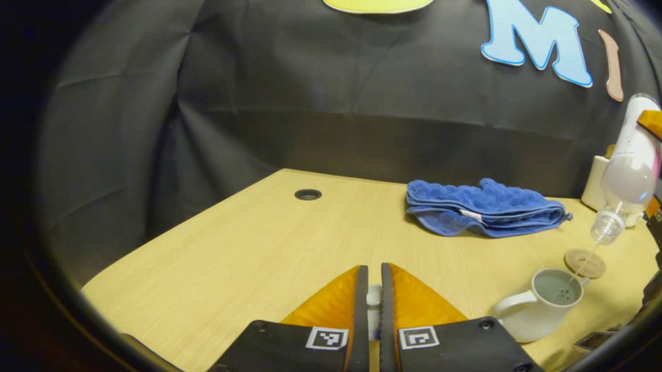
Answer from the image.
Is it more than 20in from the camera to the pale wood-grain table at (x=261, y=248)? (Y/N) N
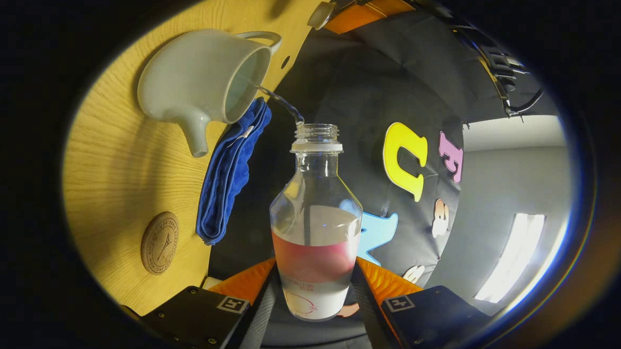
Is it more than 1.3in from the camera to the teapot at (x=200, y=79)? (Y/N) Y
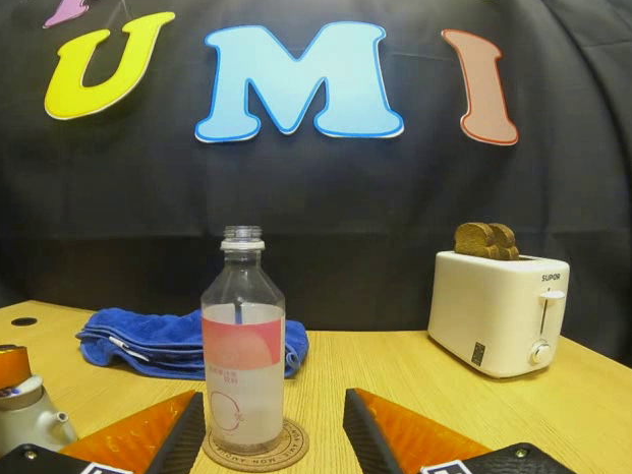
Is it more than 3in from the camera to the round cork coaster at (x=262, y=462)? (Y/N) Y
